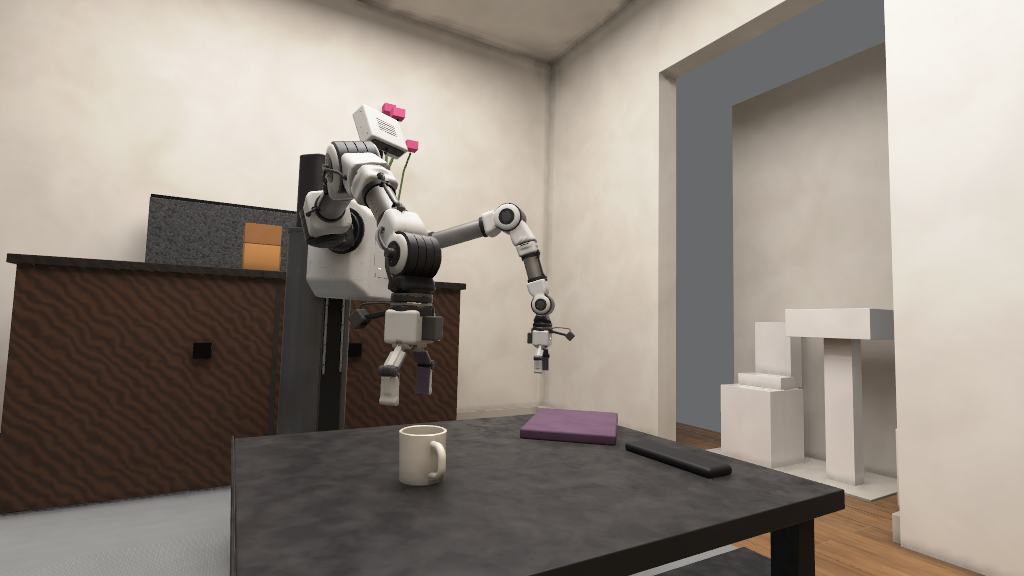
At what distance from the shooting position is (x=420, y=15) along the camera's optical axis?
317.0cm

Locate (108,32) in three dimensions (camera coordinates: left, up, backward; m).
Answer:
(1.989, 1.260, -2.417)

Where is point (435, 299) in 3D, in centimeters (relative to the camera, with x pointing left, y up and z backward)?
(36.6, -5.5, -234.4)

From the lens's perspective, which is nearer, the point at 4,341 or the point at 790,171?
the point at 4,341

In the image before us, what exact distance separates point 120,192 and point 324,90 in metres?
1.184

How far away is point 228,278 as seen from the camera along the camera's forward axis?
192.4cm

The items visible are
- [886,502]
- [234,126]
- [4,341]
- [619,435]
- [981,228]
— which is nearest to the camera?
[619,435]

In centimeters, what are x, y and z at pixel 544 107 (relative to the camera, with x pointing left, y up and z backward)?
(-24.5, 136.0, -369.3)

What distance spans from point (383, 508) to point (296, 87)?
2.844 m

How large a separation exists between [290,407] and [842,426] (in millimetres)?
2272

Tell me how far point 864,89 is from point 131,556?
3489 mm

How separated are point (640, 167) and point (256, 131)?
2169 mm

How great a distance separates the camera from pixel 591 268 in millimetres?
3168

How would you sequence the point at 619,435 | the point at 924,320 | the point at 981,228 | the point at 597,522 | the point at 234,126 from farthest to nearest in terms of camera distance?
the point at 234,126 > the point at 924,320 > the point at 981,228 > the point at 619,435 > the point at 597,522

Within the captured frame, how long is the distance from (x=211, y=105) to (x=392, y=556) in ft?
9.410

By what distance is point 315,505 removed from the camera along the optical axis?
0.639 metres

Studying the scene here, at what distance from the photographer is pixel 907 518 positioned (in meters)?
1.555

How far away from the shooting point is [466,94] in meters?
3.374

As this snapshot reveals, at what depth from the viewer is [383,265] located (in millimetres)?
1440

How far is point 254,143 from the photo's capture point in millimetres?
2712

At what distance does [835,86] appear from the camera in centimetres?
258.8

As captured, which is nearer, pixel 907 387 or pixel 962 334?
pixel 962 334

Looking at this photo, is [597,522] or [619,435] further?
[619,435]
